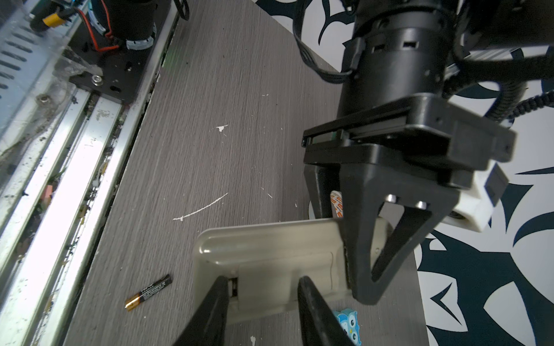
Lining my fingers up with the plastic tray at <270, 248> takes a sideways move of 0.4 cm right.
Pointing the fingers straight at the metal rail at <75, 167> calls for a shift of 19.2 cm left and 0.5 cm up.
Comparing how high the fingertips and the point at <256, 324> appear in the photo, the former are higher.
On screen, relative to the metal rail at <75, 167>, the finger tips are lower.
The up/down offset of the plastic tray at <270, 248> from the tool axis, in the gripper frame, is 0.8 cm up.
